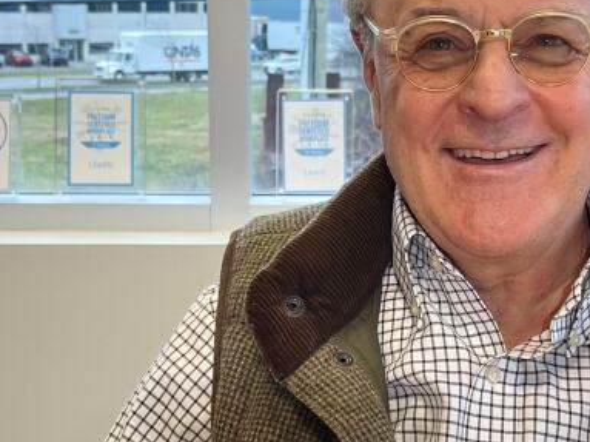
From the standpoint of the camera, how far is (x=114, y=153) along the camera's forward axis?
9.01ft

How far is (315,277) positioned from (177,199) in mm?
1380

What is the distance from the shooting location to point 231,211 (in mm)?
2708

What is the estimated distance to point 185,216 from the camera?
269 cm

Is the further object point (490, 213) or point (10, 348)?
point (10, 348)

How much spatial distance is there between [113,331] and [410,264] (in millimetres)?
1236

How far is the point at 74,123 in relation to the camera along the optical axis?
275 cm

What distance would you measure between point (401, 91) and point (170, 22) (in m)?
1.44

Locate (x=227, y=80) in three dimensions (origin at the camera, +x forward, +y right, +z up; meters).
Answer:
(2.64, -0.14, 0.29)

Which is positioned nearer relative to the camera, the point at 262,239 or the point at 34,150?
the point at 262,239

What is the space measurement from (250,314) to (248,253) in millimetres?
129

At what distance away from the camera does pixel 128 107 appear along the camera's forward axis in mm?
2749

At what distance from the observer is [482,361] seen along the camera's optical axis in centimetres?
137

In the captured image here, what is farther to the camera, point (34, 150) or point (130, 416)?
point (34, 150)

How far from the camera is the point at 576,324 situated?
1.35 m

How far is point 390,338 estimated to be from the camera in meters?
1.41

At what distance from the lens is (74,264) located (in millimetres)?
2539

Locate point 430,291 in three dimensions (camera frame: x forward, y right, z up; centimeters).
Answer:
(142, 15, -8)

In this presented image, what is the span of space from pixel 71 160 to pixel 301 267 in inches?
57.1

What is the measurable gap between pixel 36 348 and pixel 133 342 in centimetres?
20

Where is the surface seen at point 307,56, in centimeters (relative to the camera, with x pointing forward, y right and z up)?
(277, 3, 36)
